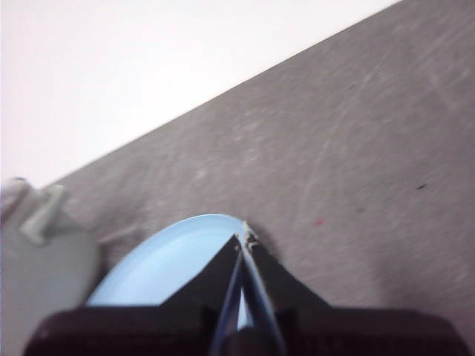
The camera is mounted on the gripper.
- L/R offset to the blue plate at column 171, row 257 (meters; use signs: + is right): -0.077
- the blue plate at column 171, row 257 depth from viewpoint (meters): 0.360
